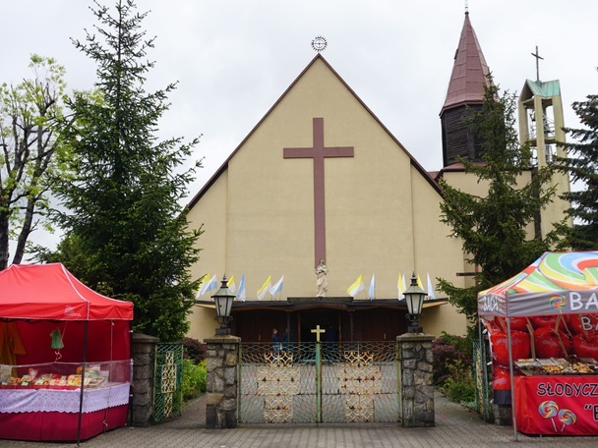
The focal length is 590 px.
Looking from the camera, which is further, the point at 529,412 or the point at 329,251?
the point at 329,251

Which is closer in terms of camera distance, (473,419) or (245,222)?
(473,419)

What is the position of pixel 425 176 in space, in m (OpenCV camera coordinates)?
(6.16, -2.32, 28.51)

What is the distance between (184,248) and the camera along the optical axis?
42.9 ft

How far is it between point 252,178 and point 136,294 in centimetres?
1604

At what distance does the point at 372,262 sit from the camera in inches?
1078

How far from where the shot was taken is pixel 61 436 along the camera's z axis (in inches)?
379

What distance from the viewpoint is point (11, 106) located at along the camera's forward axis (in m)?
24.1

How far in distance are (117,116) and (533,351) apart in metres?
10.3

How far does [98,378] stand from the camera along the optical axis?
10.5 m

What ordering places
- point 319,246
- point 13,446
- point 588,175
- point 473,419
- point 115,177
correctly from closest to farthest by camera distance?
point 13,446 < point 473,419 < point 115,177 < point 588,175 < point 319,246

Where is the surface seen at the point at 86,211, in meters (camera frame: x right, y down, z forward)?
(-4.79, -0.28, 13.35)

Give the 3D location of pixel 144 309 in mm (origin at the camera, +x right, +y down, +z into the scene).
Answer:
(-3364, 1871, 12858)

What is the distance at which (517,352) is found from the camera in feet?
35.5

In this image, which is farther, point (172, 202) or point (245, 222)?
point (245, 222)

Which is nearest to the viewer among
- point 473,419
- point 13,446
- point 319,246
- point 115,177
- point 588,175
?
point 13,446

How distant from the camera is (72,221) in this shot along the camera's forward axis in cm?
1347

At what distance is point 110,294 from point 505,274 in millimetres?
8837

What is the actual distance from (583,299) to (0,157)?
22250mm

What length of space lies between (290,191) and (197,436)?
18.8 m

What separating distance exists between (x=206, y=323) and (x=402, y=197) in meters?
11.1

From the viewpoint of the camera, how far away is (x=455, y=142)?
32.0 m

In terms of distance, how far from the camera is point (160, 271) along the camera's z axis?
1297cm
